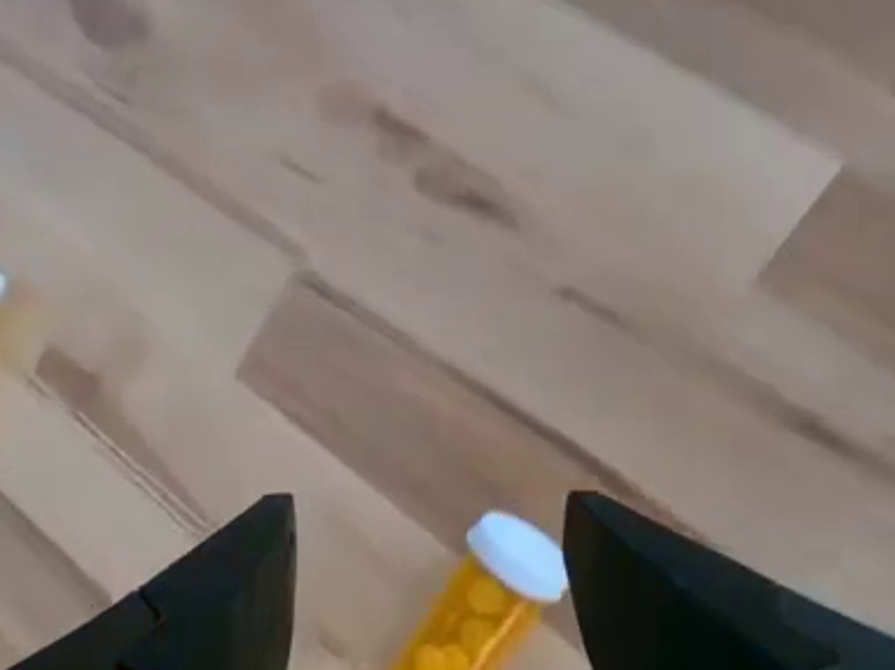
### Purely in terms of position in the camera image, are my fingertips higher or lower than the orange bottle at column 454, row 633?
higher

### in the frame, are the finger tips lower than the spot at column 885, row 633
no

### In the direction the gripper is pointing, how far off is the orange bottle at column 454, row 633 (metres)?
roughly 0.07 metres

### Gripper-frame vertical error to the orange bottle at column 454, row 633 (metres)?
down: 0.07 metres

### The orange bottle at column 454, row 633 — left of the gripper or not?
no

